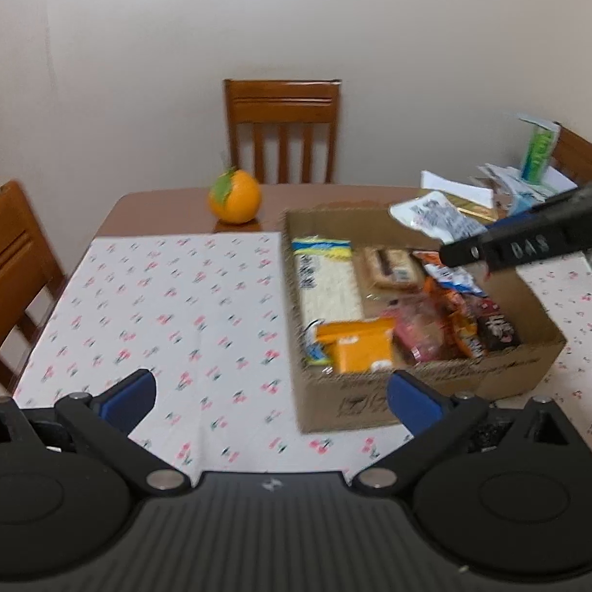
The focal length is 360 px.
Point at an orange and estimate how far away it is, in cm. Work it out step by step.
Location: (233, 197)
Edge pixels: (225, 222), (245, 171)
Span in the image = sqrt((245 - 225)**2 + (222 - 171)**2) = 55 px
True span ~ 8.1 cm
Depth = focal length * true span / span in the image = 360 * 8.1 / 55 = 53.0 cm
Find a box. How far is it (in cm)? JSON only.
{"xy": [328, 400], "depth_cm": 24.1}
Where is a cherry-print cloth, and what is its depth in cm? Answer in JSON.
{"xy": [191, 308], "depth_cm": 39.4}
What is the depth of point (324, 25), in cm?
95.4
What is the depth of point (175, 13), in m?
0.90
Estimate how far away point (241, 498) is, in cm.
5.5
